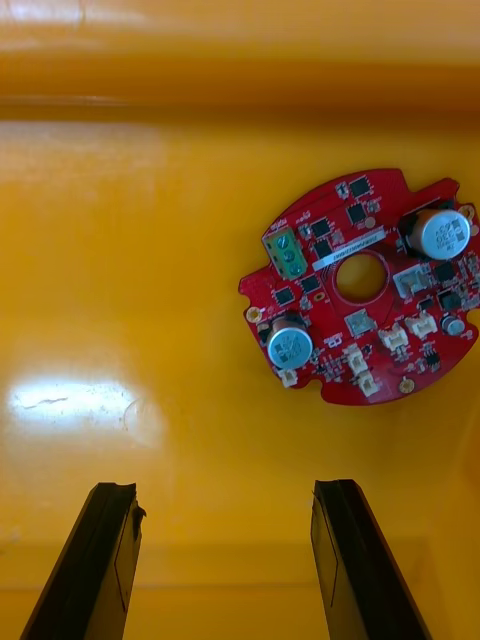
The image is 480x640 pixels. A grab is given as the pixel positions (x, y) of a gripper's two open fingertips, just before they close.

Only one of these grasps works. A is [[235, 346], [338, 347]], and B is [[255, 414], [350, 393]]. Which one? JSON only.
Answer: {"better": "A", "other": "misses"}

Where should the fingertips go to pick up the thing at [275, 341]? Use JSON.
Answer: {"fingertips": [[238, 345], [337, 325]]}

